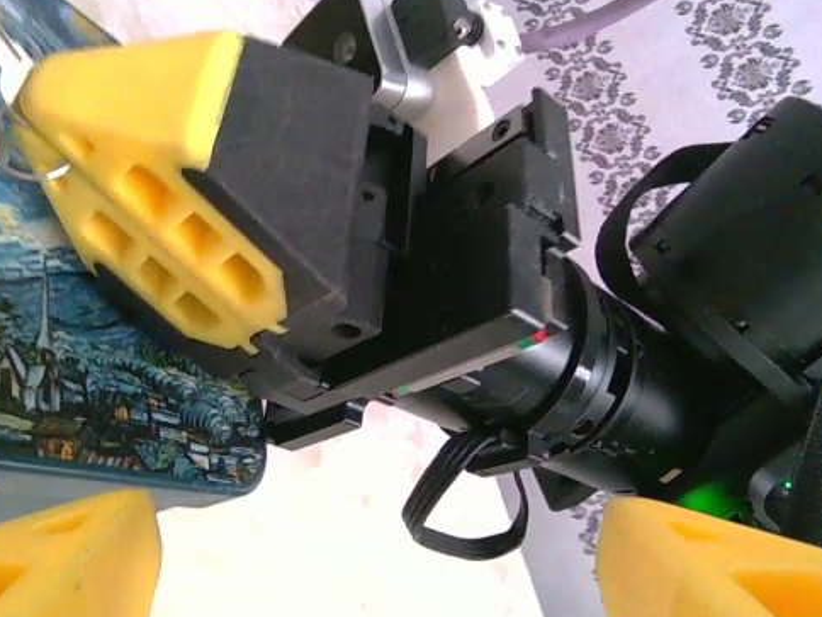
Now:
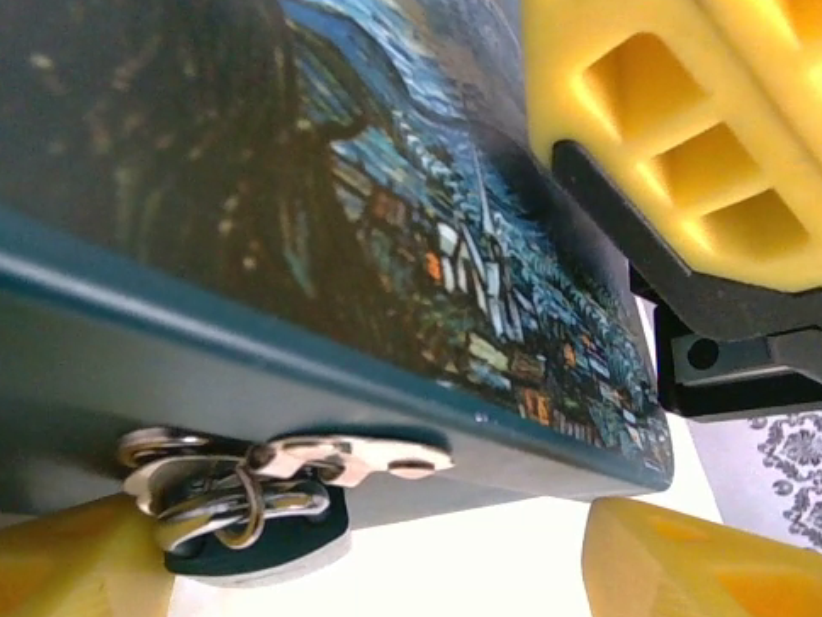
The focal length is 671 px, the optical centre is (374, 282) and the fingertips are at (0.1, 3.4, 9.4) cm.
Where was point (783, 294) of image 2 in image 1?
[227, 350]
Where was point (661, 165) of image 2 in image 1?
[143, 276]
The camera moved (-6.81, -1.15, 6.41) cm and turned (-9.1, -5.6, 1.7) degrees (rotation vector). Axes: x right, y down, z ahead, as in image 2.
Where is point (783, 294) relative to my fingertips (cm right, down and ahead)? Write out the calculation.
Same point in image 1: (227, 350)
Lens distortion: small
With the camera's turn undone = (227, 350) rotated by (9.1, 5.6, -1.7) degrees = (296, 246)
Disparity in x = 296 - 783 = -487 px
Pixels from centre = 296 - 374 = -78 px
Depth = (focal length * move right - pixels from centre * move ahead) / disparity = (671 * (-6.81) - (-78) * 6.41) / (-487) = (-4569.51 - (-499.98)) / (-487) = -4069.53 / (-487) = 8.4 cm
Right of the camera = (x - centre x) * depth / focal length = (783 - 374) * 8.4 / 671 = 5.1 cm
Down from the camera = (y - centre y) * depth / focal length = (294 - 282) * 8.4 / 671 = 0.2 cm
Offset = (right, down, depth) - fingertips = (5.1, 0.2, 8.4) - (0.1, 3.4, 9.4) = (5.0, -3.2, -1.0) cm
Between the fingers? no
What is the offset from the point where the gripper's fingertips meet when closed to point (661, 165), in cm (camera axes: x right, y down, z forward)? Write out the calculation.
Same point in image 1: (143, 276)
Lens distortion: small
With the camera's turn undone = (143, 276) rotated by (9.1, 5.6, -1.7) degrees = (210, 176)
Disparity in x = 210 - 661 = -451 px
Pixels from centre = 210 - 374 = -164 px
Depth = (focal length * move right - pixels from centre * move ahead) / disparity = (671 * (-6.81) - (-164) * 6.41) / (-451) = (-4569.51 - (-1051.24)) / (-451) = -3518.27 / (-451) = 7.8 cm
Right of the camera = (x - centre x) * depth / focal length = (661 - 374) * 7.8 / 671 = 3.3 cm
Down from the camera = (y - centre y) * depth / focal length = (165 - 282) * 7.8 / 671 = -1.4 cm
Offset = (right, down, depth) - fingertips = (3.3, -1.4, 7.8) - (0.1, 3.4, 9.4) = (3.2, -4.8, -1.6) cm
Between the fingers? no
